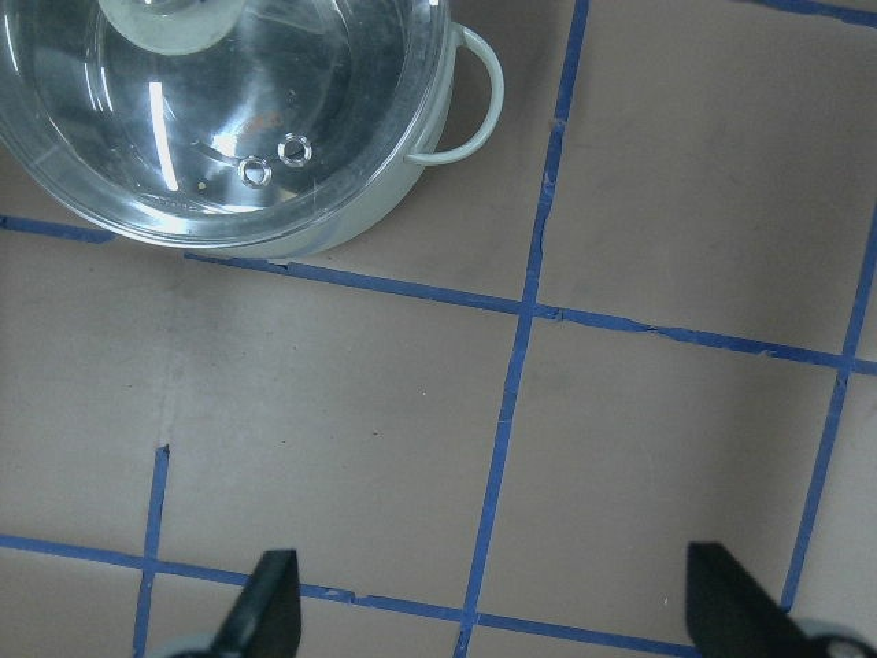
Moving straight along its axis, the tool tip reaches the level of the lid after 24.0 cm.
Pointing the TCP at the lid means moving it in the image up.
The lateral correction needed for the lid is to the left.
